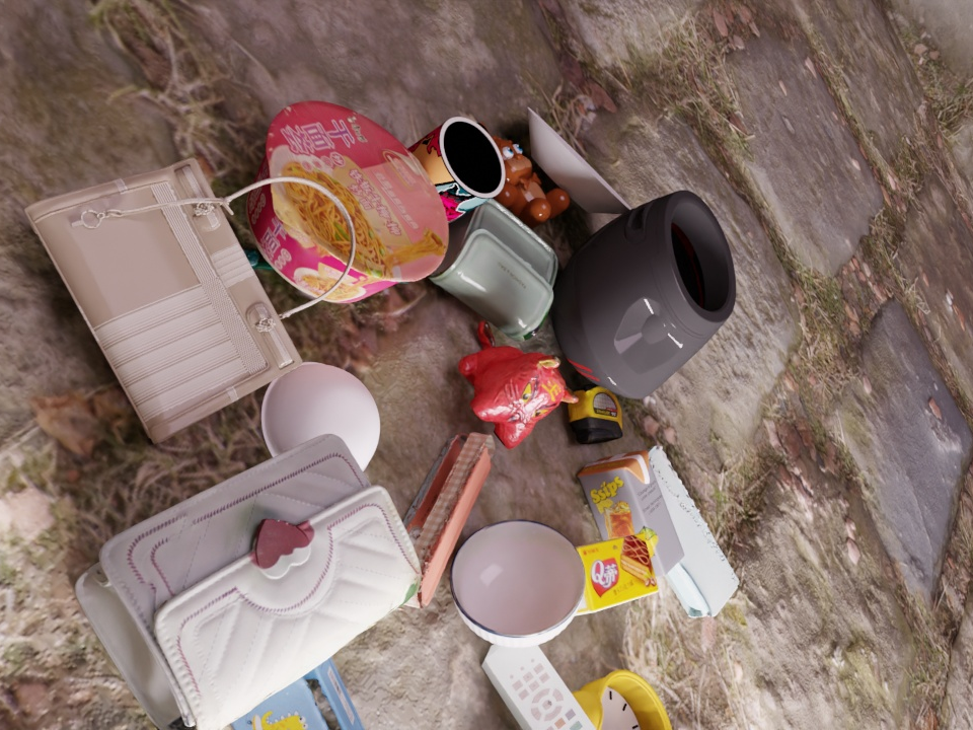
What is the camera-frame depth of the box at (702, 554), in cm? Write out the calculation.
Edges: (648, 451), (731, 597)
Real size across the line of sight ≈ 19.0 cm
Size in pixels = √((731 - 648)² + (597 - 451)²) = 168 px
Focal length ≈ 930 px
Depth = focal length · real size / size in pixels = 930 · 19.0 / 168 = 105.2 cm
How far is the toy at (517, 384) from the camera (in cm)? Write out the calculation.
Edges: (478, 324), (545, 417)
Real size across the line of sight ≈ 11.1 cm
Size in pixels = √((545 - 478)² + (417 - 324)²) = 115 px
Depth = focal length · real size / size in pixels = 930 · 11.1 / 115 = 89.8 cm
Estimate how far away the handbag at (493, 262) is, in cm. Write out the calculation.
Edges: (449, 230), (551, 305)
Real size across the line of sight ≈ 12.9 cm
Size in pixels = √((551 - 449)² + (305 - 230)²) = 127 px
Depth = focal length · real size / size in pixels = 930 · 12.9 / 127 = 94.5 cm
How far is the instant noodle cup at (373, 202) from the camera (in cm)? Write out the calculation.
Edges: (246, 214), (446, 216)
Real size across the line of sight ≈ 17.1 cm
Size in pixels = √((446 - 246)² + (216 - 214)²) = 200 px
Depth = focal length · real size / size in pixels = 930 · 17.1 / 200 = 79.5 cm
